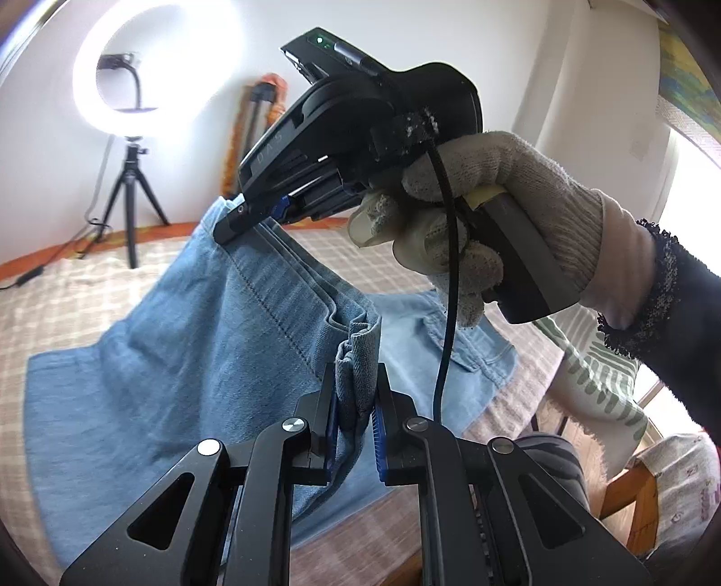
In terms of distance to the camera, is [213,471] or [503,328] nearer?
[213,471]

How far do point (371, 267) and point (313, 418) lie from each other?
1.463 feet

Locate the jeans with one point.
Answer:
(180,342)

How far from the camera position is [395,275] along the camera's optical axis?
51.3 centimetres

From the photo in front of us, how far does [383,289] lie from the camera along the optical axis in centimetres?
45.6

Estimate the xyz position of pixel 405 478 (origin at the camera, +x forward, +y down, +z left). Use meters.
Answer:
(0.063, 0.048, -0.014)

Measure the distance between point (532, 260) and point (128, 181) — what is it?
0.518 meters

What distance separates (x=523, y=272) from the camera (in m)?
0.097

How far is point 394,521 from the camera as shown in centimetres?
17.5

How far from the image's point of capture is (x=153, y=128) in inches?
12.28

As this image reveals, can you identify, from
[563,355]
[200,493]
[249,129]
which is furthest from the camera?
[563,355]

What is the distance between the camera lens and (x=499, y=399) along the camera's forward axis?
0.324m

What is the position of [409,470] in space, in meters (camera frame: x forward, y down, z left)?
(0.062, 0.045, -0.015)

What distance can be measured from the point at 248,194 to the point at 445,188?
9.8cm

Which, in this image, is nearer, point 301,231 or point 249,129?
point 249,129

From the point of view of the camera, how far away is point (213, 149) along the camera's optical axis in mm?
432

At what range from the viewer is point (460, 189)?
3.80 inches

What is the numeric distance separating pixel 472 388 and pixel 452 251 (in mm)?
264
